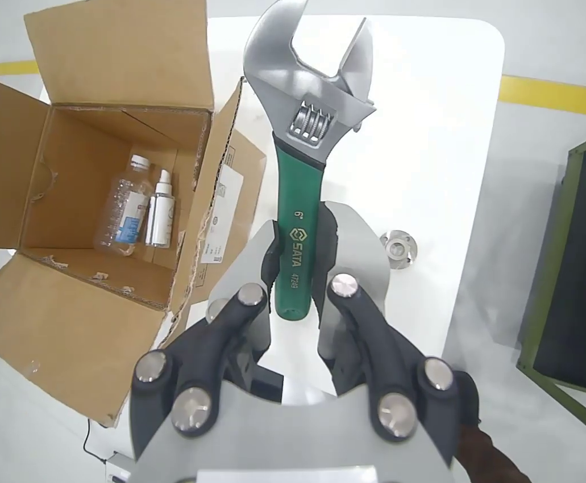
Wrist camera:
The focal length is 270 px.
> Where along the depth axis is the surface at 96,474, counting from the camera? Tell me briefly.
Roughly 1297 mm from the viewpoint.
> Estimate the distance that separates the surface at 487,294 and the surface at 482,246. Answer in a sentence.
I get 163 mm.
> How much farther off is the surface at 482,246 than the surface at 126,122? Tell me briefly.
Just about 483 mm.
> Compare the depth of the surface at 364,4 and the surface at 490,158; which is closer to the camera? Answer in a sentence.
It's the surface at 490,158.
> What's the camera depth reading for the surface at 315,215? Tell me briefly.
Around 124 mm.
